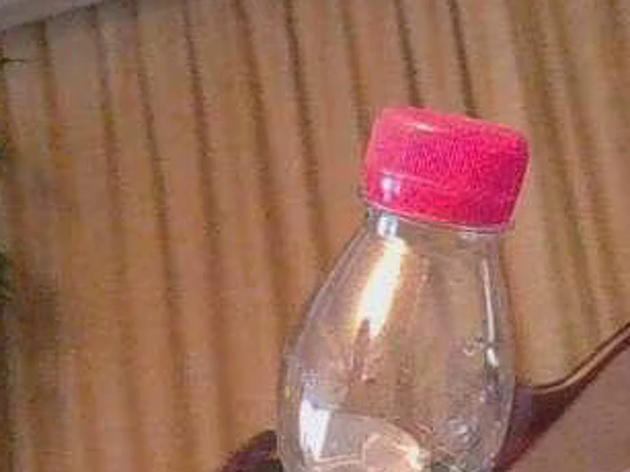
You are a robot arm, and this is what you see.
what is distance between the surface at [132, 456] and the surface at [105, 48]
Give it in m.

1.37m

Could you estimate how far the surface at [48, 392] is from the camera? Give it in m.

2.69m

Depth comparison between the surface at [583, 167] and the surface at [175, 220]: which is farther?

the surface at [175, 220]

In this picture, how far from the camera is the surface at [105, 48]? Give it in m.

2.78m

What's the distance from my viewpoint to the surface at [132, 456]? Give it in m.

2.59m

